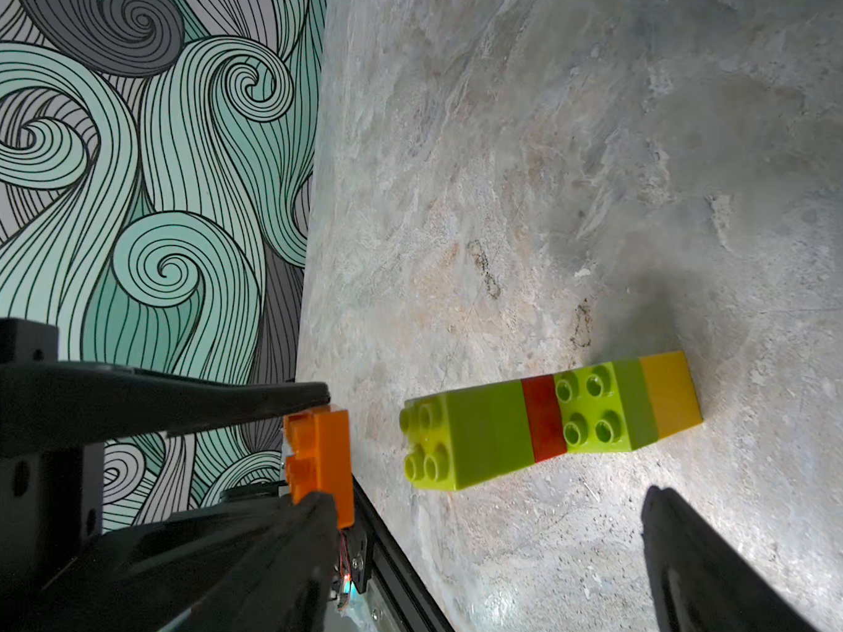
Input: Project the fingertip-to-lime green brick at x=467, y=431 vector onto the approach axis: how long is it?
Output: 2 in.
